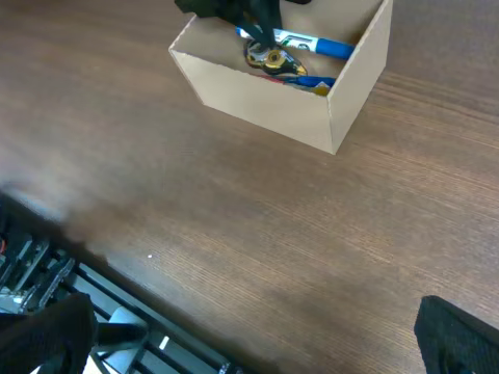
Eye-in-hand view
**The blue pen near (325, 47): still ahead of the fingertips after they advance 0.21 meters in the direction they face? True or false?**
True

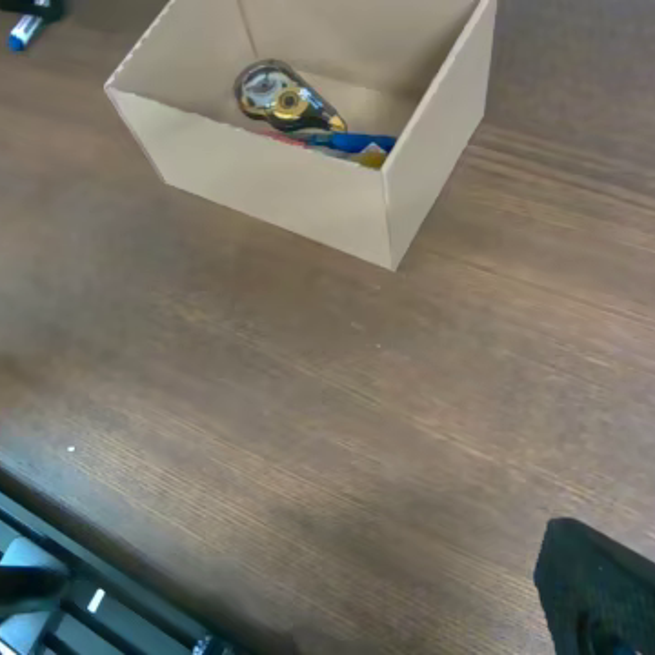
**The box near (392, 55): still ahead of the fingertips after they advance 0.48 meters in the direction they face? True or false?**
False

